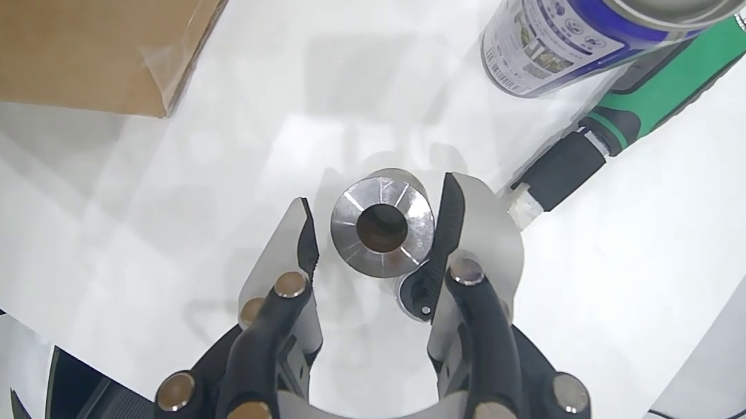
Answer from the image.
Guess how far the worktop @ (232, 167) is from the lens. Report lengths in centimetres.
17.4 cm
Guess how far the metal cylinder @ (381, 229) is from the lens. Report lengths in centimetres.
12.0 cm
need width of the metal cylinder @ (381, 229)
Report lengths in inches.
1.4 in
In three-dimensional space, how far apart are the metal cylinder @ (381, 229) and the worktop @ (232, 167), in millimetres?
100 mm
